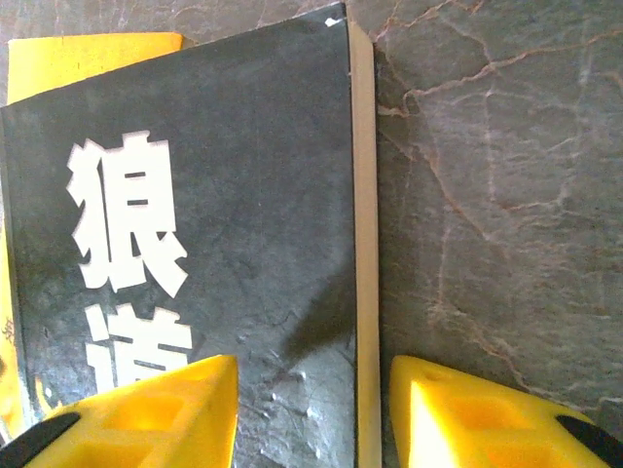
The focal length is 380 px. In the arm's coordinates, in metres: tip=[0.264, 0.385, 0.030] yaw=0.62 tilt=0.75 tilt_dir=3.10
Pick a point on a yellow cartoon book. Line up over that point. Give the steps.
Yellow cartoon book: at (88, 58)
Where the gripper would land: (316, 374)
Offset right in the image: about -0.102 m
Offset up in the image: about 0.101 m
Image right, in the arm's axes = (cos(yaw), sin(yaw)) = (cos(0.62), sin(0.62)) = (0.814, 0.581)
Image up, in the arm's axes = (-sin(yaw), cos(yaw)) = (-0.581, 0.814)
Move = offset right * image right + offset up * image up = -0.102 * (0.814, 0.581) + 0.101 * (-0.581, 0.814) = (-0.142, 0.023) m
Goal = tip + move = (0.264, 0.385) + (-0.142, 0.023) = (0.122, 0.408) m
Distance to move = sqrt((-0.142)^2 + 0.023^2) = 0.144 m
Already lined up (within 0.02 m)? 0.144 >= 0.02, so no
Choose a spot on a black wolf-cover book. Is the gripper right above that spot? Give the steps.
Black wolf-cover book: at (224, 195)
Where the gripper would land: (316, 374)
Offset right in the image: about -0.017 m
Offset up in the image: about 0.044 m
Image right, in the arm's axes = (cos(yaw), sin(yaw)) = (cos(0.62), sin(0.62)) = (0.814, 0.581)
Image up, in the arm's axes = (-sin(yaw), cos(yaw)) = (-0.581, 0.814)
Move = offset right * image right + offset up * image up = -0.017 * (0.814, 0.581) + 0.044 * (-0.581, 0.814) = (-0.039, 0.026) m
Goal = tip + move = (0.264, 0.385) + (-0.039, 0.026) = (0.225, 0.411) m
Distance to move = sqrt((-0.039)^2 + 0.026^2) = 0.047 m
Lined up (within 0.02 m)? 0.047 >= 0.02, so no
